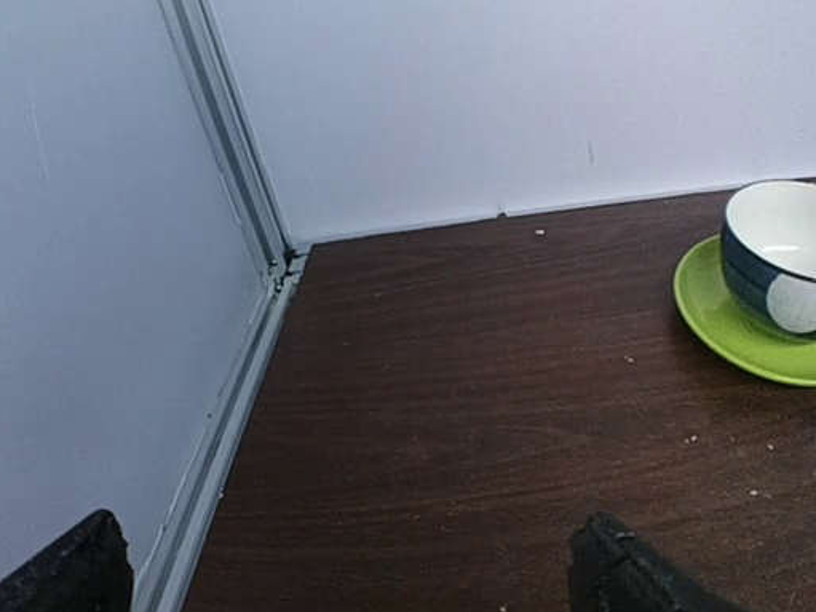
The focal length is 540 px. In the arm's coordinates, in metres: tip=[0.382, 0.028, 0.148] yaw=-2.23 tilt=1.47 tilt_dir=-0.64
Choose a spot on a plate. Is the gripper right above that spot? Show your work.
Plate: pixel (780, 358)
Spot straight below the gripper: below the picture
Gap right in the picture ~ 0.220 m
Gap up in the picture ~ 0.124 m
Picture right, in the arm's axes = (cos(yaw), sin(yaw)) = (cos(-2.23), sin(-2.23)) = (-0.612, -0.790)
Picture up, in the arm's axes = (-sin(yaw), cos(yaw)) = (0.790, -0.612)
Move = gap right * picture right + gap up * picture up = 0.220 * (-0.612, -0.790) + 0.124 * (0.790, -0.612) = (-0.037, -0.250) m
Goal = tip + move = (0.382, 0.028) + (-0.037, -0.250) = (0.345, -0.222) m
Length of the move = sqrt((-0.037)**2 + (-0.250)**2) = 0.253 m
Lined up (within 0.02 m)? 0.253 >= 0.02, so no
